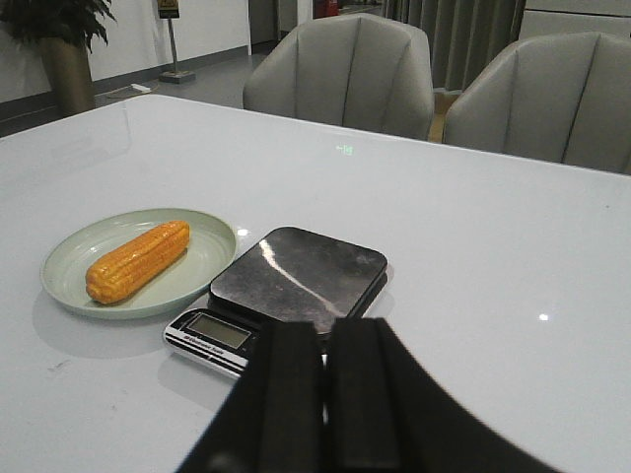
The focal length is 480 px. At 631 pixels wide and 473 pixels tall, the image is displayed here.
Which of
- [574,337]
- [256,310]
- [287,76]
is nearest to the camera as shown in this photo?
[256,310]

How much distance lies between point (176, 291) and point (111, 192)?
11.43 inches

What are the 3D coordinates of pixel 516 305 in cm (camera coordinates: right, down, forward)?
(20.3, 8.1, 48.7)

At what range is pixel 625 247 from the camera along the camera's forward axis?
58.1cm

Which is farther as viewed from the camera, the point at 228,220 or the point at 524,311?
the point at 228,220

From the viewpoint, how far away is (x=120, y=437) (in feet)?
1.171

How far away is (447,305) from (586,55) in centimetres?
81.0

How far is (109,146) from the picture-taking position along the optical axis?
87.3 centimetres

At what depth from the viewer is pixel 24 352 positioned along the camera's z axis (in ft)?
1.412

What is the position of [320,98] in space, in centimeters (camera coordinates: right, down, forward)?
(2.2, -33.1, 126.5)

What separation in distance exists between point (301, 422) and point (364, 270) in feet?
1.303

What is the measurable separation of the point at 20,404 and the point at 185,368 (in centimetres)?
12.6

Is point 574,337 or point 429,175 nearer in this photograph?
point 574,337

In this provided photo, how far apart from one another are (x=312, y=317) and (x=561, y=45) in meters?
0.932

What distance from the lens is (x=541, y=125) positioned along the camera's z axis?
1.060 meters

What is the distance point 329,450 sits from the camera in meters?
0.079

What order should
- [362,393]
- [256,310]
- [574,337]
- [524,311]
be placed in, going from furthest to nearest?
1. [524,311]
2. [574,337]
3. [256,310]
4. [362,393]

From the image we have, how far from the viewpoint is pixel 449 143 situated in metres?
1.068

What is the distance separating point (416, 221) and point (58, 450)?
0.460 m

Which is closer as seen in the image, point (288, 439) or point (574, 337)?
point (288, 439)

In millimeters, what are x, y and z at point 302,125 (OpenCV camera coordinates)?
(-21, -201, 980)

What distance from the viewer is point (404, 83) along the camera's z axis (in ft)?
3.667

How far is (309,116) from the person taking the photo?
1.280m
